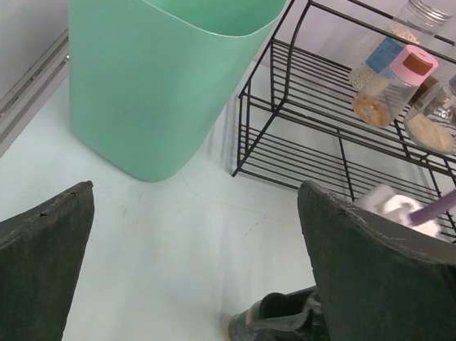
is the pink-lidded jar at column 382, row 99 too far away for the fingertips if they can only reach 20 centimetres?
yes
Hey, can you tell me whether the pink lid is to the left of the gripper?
no
